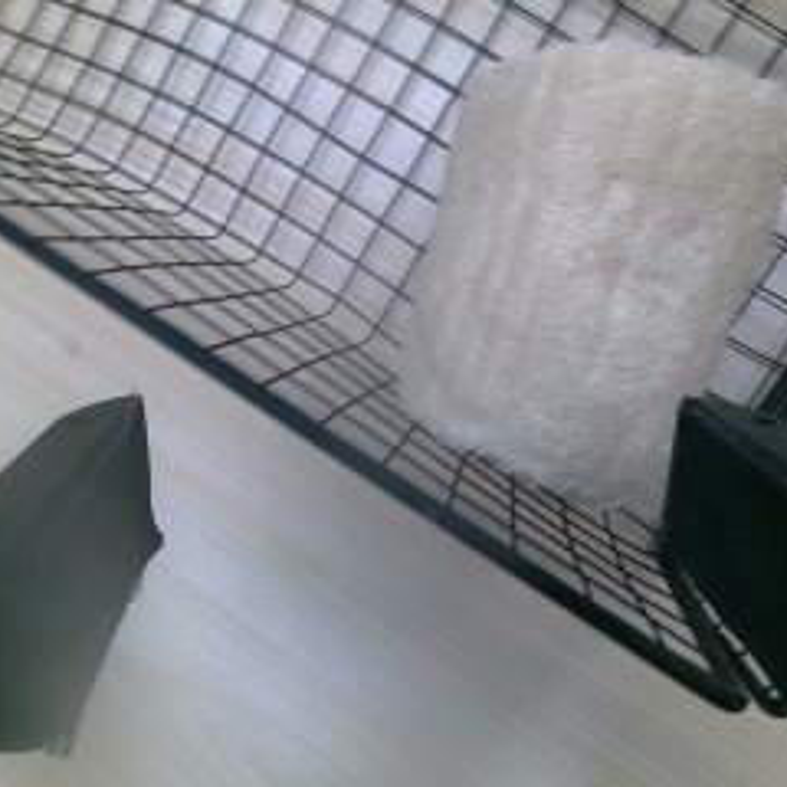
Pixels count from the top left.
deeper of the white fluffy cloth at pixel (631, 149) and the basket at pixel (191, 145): basket
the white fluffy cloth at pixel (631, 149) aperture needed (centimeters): 5.8
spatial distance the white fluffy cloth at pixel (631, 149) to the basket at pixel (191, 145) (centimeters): 13.2
